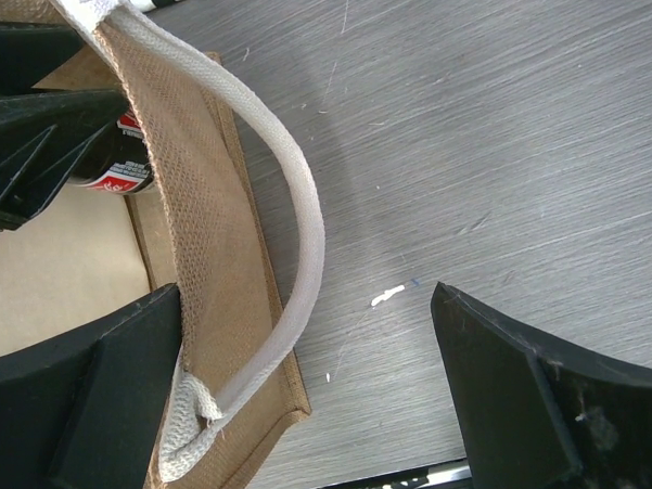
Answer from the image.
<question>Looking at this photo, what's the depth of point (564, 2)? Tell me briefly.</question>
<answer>The camera is separated from point (564, 2) by 32.9 centimeters.</answer>
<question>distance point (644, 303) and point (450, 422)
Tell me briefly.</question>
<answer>The distance separating point (644, 303) and point (450, 422) is roughly 17.7 centimeters.</answer>
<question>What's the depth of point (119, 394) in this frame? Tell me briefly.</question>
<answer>Point (119, 394) has a depth from the camera of 9.9 centimeters.</answer>
